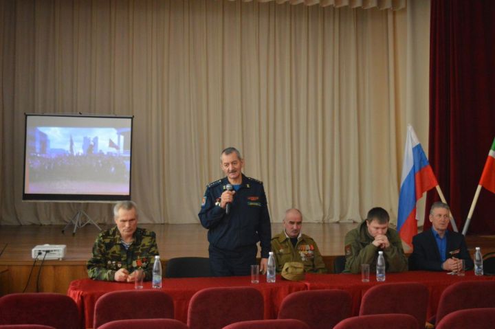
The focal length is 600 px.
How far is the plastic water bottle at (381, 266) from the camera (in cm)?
419.1
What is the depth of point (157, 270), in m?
3.830
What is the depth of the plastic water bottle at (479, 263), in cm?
444.5
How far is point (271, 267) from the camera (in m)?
4.152
